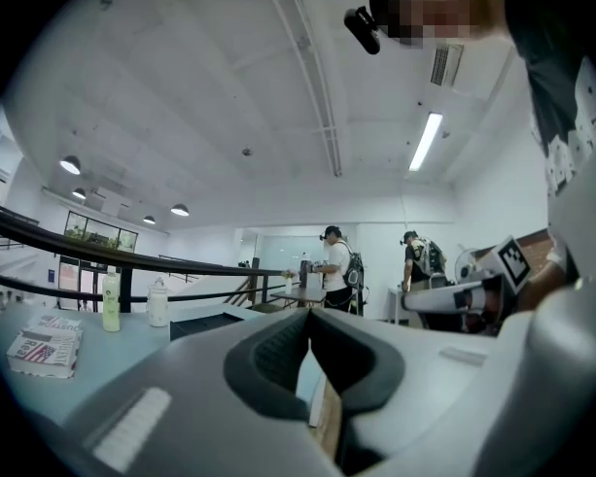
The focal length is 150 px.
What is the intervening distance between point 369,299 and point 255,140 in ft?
13.57

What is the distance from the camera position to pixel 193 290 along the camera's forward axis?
2.07m

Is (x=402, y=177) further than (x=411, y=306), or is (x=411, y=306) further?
(x=402, y=177)

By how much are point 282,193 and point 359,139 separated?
226.3cm

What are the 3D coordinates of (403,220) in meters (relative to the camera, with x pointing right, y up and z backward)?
(2.325, 0.405, -2.759)

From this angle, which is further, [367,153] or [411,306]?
[367,153]

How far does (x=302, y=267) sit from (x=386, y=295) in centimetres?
187.5

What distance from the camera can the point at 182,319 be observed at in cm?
55.3

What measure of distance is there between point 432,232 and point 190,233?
7.33 meters

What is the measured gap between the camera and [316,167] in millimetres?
3493

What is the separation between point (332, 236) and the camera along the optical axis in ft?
5.96

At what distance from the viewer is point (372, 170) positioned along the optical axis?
3120mm

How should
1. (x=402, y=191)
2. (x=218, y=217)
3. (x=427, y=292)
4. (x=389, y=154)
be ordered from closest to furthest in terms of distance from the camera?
(x=427, y=292), (x=389, y=154), (x=402, y=191), (x=218, y=217)

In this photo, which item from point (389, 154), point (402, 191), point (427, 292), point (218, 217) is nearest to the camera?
point (427, 292)

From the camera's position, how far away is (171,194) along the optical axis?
13.864ft

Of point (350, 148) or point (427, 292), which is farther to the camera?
point (350, 148)

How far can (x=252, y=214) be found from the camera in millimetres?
3948

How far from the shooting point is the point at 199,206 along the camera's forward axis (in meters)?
4.72

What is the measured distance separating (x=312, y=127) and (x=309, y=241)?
140.72 inches

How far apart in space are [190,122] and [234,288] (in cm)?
351.8

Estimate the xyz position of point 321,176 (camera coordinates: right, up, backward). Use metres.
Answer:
(0.599, 1.627, -3.602)

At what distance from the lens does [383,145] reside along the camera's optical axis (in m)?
2.33

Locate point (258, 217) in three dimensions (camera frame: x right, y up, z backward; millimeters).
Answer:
(-1078, 576, -3871)
